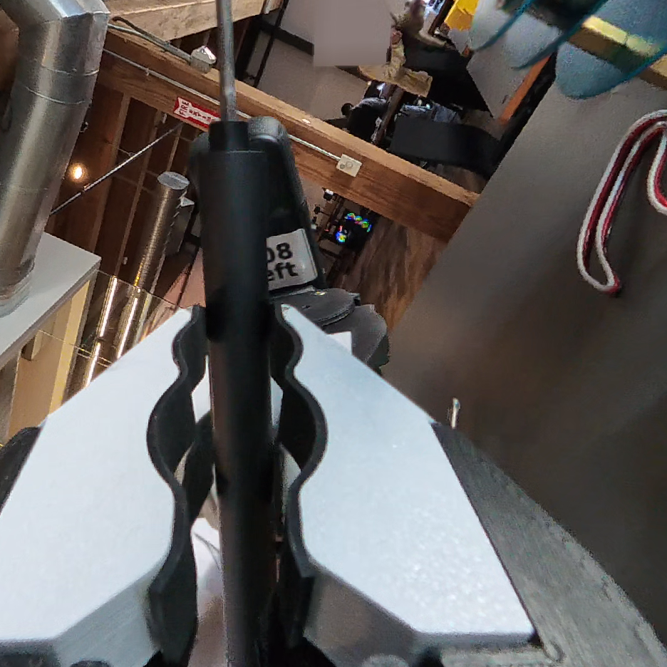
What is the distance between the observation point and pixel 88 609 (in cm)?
6.1

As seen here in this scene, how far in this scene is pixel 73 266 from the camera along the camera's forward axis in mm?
3851

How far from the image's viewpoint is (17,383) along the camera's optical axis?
4.079 m

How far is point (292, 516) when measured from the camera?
77 millimetres

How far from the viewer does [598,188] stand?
8.54 inches

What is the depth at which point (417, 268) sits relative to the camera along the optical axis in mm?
4482

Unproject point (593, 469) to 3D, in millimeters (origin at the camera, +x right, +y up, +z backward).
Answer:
(66, -37, -164)

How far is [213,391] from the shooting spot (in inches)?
5.51

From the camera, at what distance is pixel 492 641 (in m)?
0.065

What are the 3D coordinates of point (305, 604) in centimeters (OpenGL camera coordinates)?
(-0.4, -3.5, -7.1)

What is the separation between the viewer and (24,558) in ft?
0.215

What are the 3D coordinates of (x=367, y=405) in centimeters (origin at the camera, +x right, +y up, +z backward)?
(0.4, -1.3, -10.1)
